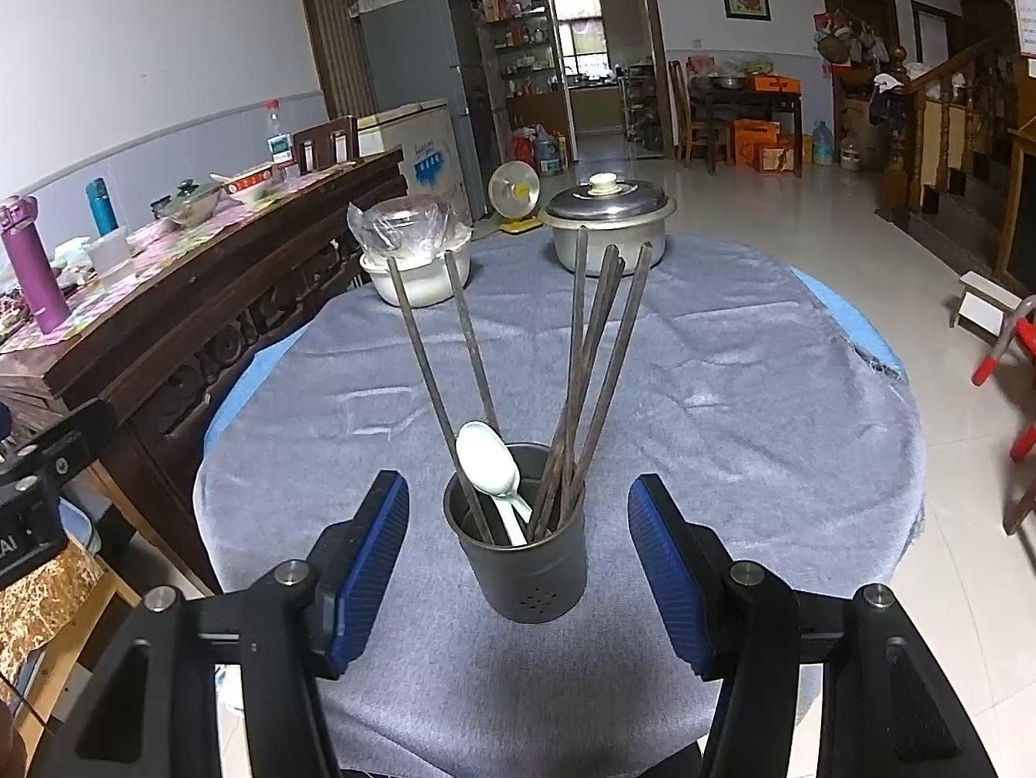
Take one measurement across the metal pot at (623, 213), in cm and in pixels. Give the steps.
True size: about 19.6 cm
Opposite edges: (543, 210), (665, 240)
Size in pixels = sqrt((665 - 543)^2 + (240 - 210)^2) = 126 px
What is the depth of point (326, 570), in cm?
7.7
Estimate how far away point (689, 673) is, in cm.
23.4
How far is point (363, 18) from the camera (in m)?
2.527
